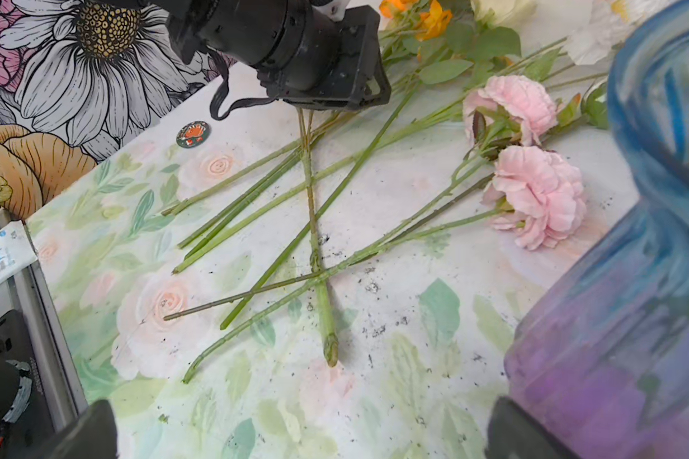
1. To look directly at the vase at pixel [678, 356], should a person facing the camera head-on turn right or left?
Left.
2. Which side of centre, left or right, is the only one the vase at pixel [678, 356] is absent from?
Left.
